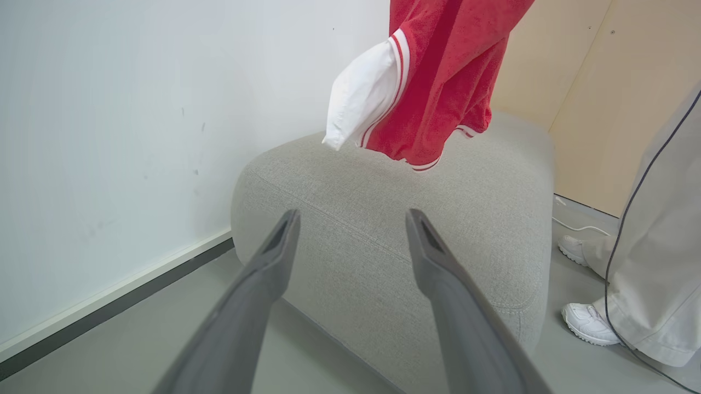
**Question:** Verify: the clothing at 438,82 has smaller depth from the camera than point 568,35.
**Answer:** yes

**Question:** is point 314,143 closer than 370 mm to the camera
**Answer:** no

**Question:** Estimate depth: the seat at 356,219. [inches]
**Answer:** approximately 15.6 in

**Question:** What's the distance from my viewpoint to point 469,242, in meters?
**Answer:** approximately 0.370 m

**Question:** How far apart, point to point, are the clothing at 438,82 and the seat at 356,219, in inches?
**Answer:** approximately 8.2 in

